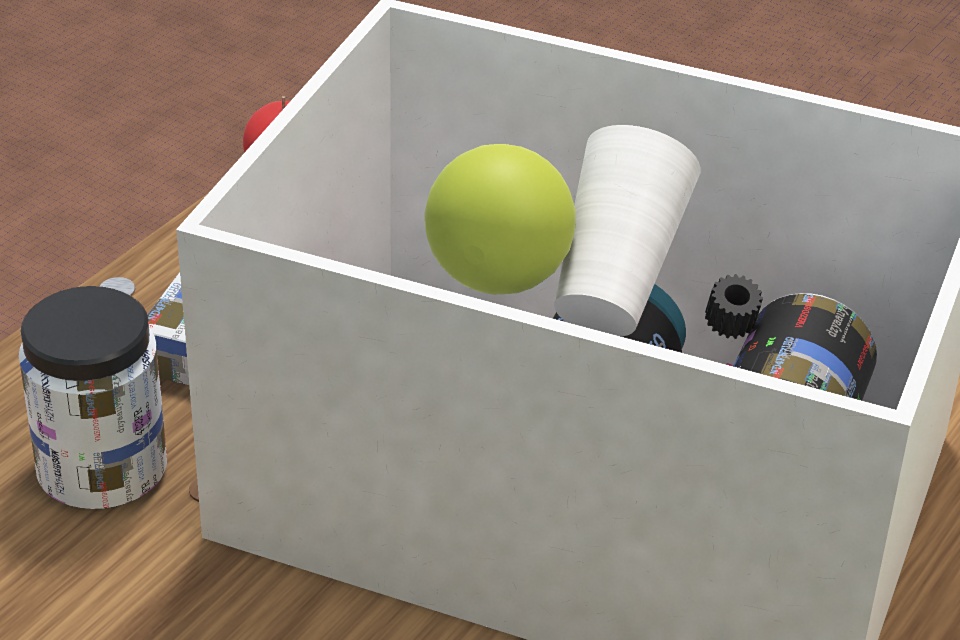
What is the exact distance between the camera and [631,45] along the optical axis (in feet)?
10.99

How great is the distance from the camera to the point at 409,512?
3.607 ft

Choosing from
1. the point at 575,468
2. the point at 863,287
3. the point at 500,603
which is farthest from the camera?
the point at 863,287

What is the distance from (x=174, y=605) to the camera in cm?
113.9

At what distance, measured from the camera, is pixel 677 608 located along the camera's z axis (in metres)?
1.06

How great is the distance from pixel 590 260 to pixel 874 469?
8.21 inches

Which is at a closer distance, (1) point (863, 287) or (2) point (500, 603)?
(2) point (500, 603)

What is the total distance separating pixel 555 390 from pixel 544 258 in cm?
9.6

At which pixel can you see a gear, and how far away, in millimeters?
(733, 306), 1151 millimeters

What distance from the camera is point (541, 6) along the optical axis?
344.3 centimetres

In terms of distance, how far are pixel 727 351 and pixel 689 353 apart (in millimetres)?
26

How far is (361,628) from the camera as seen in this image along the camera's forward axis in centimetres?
112.9

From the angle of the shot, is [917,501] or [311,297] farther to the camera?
[917,501]

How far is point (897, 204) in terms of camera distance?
117.0cm

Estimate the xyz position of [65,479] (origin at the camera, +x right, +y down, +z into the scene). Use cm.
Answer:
(-23.9, 9.2, 117.8)

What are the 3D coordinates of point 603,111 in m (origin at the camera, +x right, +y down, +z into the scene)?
(0.073, -0.124, 1.209)

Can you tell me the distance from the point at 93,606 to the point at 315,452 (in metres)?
0.16

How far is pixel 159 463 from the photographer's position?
1.20 metres
